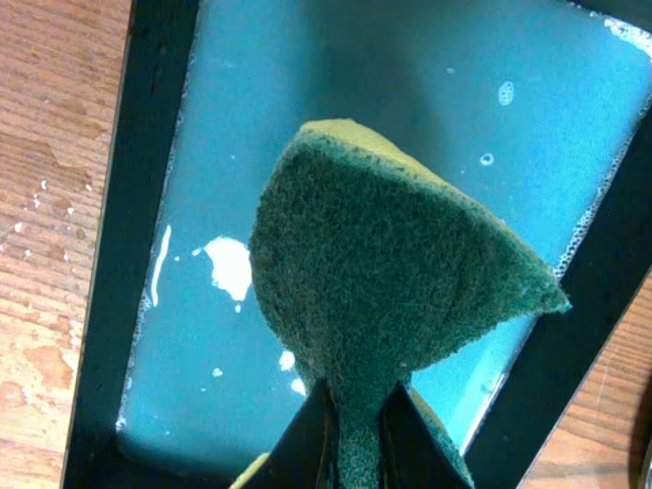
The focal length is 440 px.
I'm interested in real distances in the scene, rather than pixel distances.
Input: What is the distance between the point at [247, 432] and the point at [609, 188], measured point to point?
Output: 8.0 inches
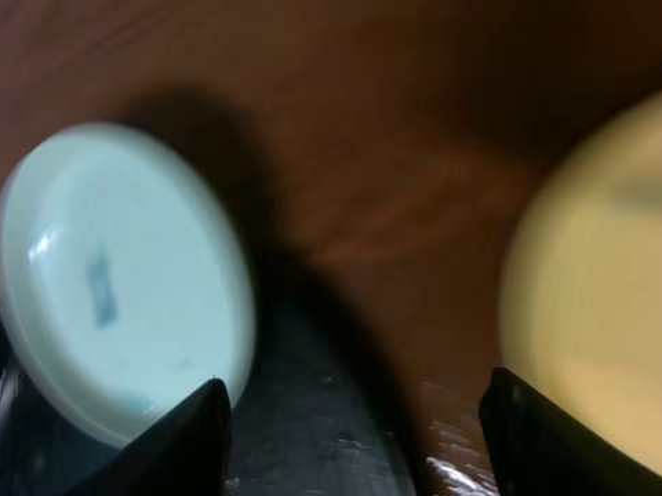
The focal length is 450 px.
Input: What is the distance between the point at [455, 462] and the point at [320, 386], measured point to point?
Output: 3.0 inches
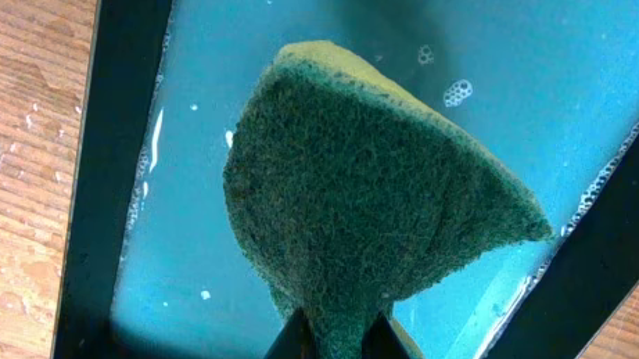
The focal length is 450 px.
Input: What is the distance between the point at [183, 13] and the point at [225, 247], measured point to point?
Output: 3.8 inches
